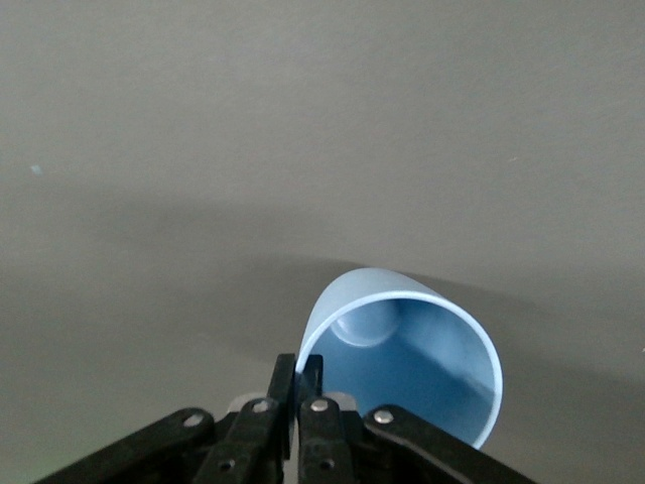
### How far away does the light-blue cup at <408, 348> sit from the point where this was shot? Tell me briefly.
Somewhere near 22.7 centimeters.

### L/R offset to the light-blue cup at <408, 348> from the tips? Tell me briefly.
Should be 5.8 centimeters right.

